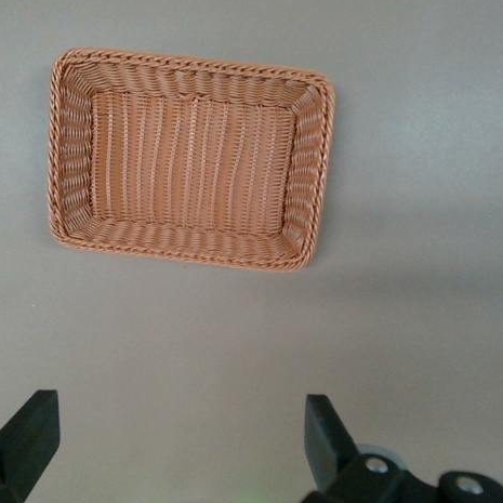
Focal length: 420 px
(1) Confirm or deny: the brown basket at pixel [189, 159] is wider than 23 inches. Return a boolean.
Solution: false
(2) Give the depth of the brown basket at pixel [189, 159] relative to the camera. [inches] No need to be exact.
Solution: roughly 23 inches
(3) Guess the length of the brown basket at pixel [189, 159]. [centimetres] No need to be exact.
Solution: roughly 34 centimetres
